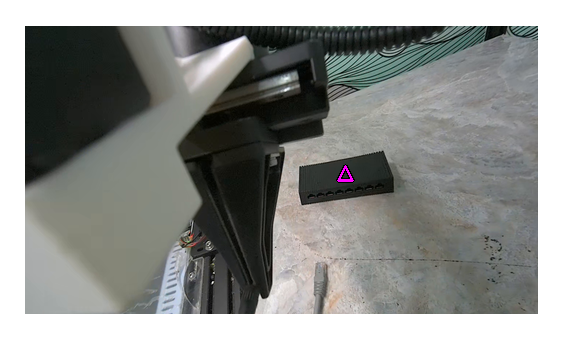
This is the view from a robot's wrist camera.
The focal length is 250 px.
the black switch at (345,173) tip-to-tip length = 5.4 in.
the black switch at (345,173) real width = 2.7 in.
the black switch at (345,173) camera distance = 15.5 in.
